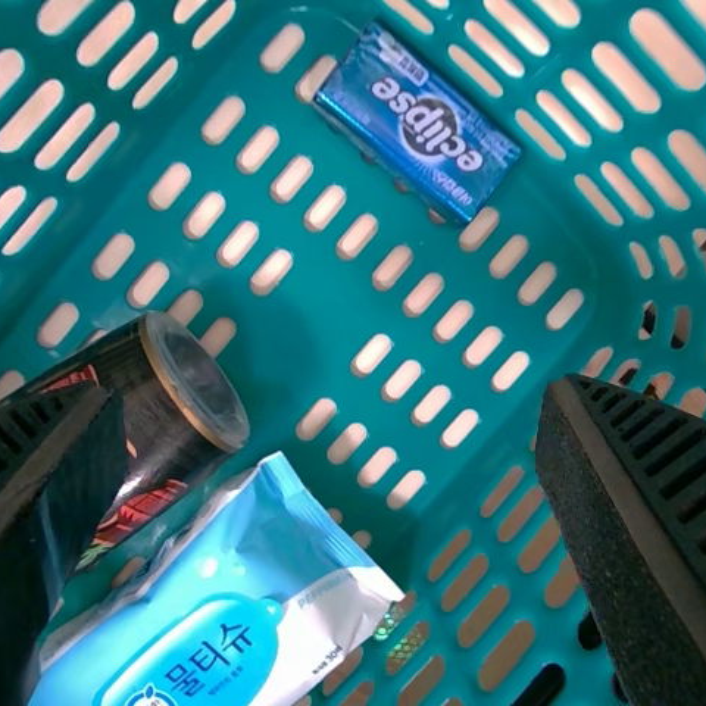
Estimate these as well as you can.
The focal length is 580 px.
Prompt: Guess how far the light-blue wipes pack at 230,589 is from the lens. In m, please.
Response: 0.206

Prompt: Guess how far the bottle at 178,405 is from the lens. In m, please.
Response: 0.183

Prompt: Guess how far the blue tin at 418,125 is from the lens. In m, please.
Response: 0.218

Prompt: How wide is the blue tin at 418,125, so I know how far to open the claw, in m?
Response: 0.039

